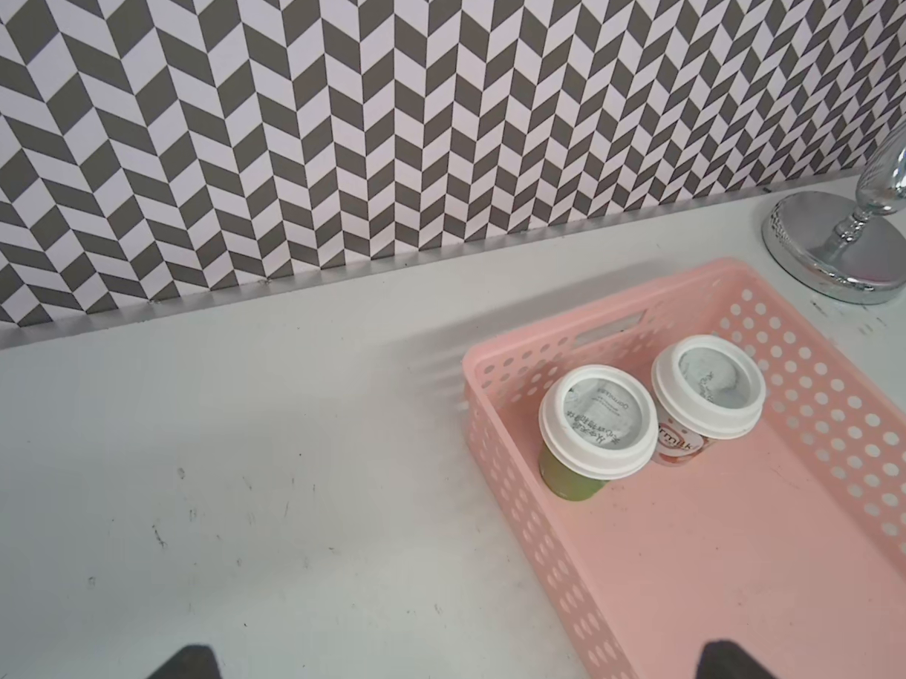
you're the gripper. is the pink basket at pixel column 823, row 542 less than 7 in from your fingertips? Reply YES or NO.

NO

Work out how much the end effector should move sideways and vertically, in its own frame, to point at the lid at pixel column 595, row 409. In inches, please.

4.2 to the right, 3.1 down

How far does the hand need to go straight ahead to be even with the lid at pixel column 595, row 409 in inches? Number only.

8.4

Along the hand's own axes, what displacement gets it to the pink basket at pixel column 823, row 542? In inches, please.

11.1 to the right, 7.0 down, 8.1 forward

